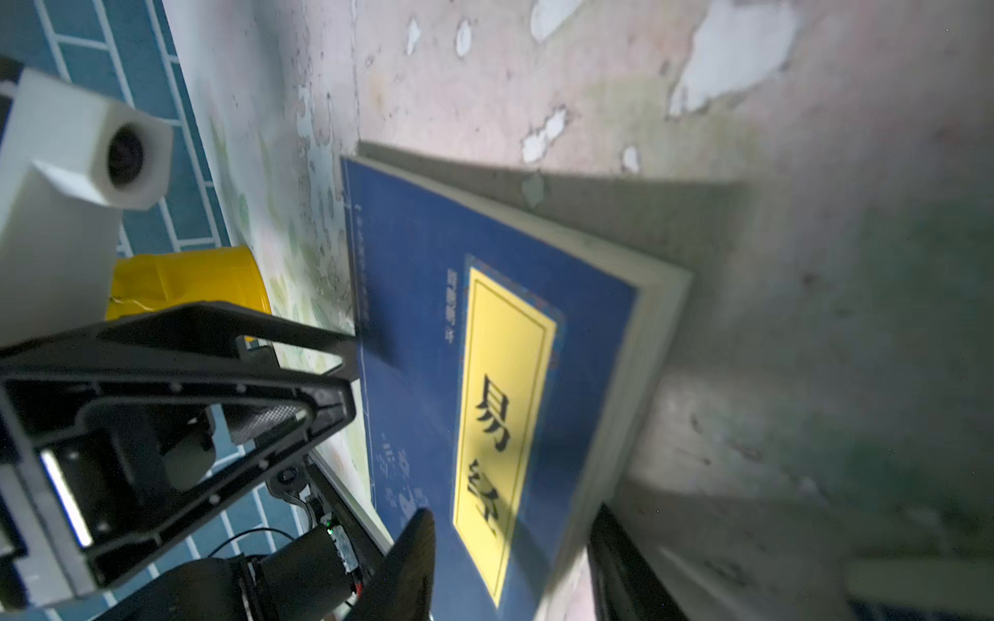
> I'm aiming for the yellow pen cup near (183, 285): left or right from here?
Left
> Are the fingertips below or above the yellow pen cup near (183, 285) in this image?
Below
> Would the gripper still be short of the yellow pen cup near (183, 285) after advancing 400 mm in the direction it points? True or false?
False
